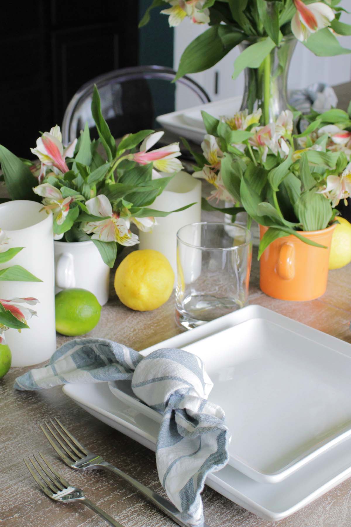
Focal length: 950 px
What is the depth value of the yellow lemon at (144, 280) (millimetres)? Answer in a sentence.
In this image, the depth of the yellow lemon at (144, 280) is roughly 1146 mm.
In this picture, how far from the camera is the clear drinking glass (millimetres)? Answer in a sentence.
The camera sees the clear drinking glass at a depth of 1144 mm.
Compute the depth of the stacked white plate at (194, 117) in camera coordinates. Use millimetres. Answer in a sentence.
Measured from the camera, the stacked white plate at (194, 117) is 1653 mm away.
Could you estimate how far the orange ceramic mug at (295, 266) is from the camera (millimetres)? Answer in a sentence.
Looking through the camera, the orange ceramic mug at (295, 266) is about 1181 mm away.
